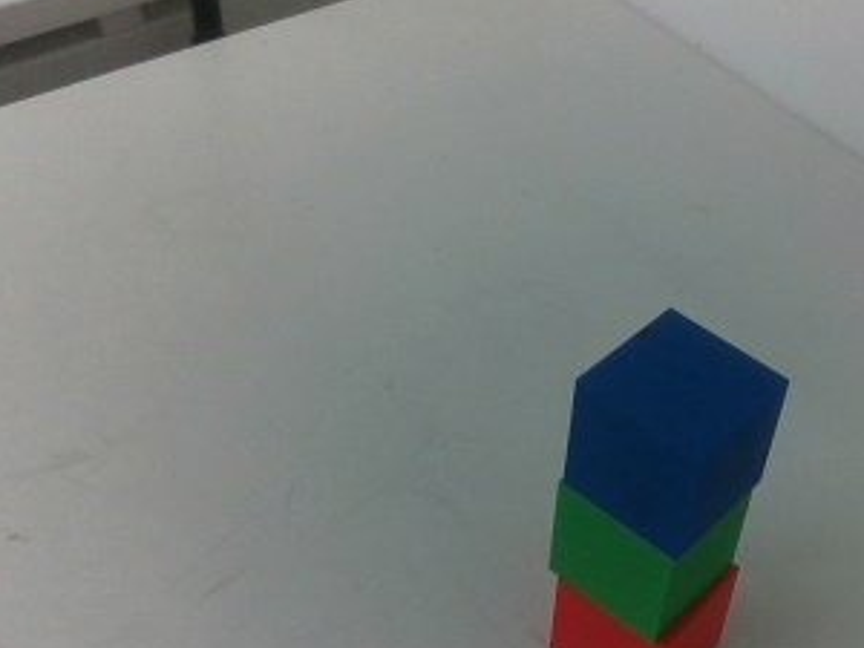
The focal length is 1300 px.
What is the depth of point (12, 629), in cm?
49.3
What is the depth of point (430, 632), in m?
0.512
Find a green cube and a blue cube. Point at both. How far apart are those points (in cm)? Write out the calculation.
Green cube: at (643, 586), depth ~ 45.0 cm
Blue cube: at (678, 401), depth ~ 41.3 cm
Gap across the image ~ 6.3 cm
Depth gap = 45.0 - 41.3 = 3.7 cm
Straight-line distance = sqrt(gap across the image**2 + depth gap**2) = sqrt(6.3**2 + 3.7**2) = 7.3 cm
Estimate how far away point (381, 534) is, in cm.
54.3
